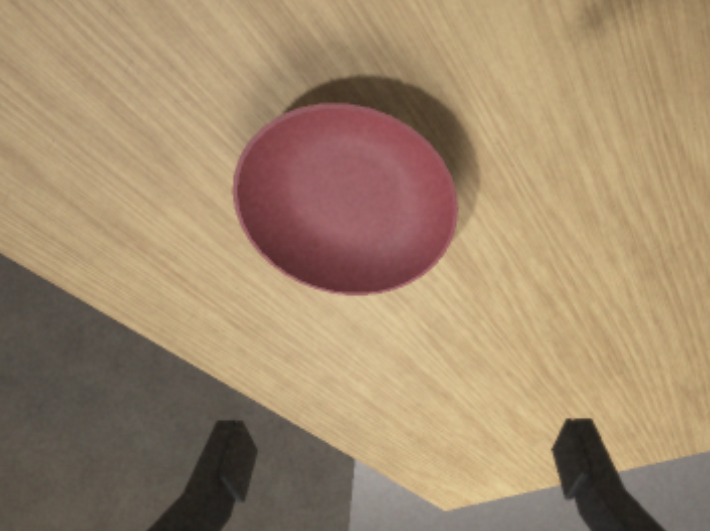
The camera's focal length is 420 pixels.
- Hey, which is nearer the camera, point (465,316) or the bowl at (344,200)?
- The bowl at (344,200)
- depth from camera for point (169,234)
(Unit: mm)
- 360 mm
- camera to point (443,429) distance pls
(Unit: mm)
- 529 mm
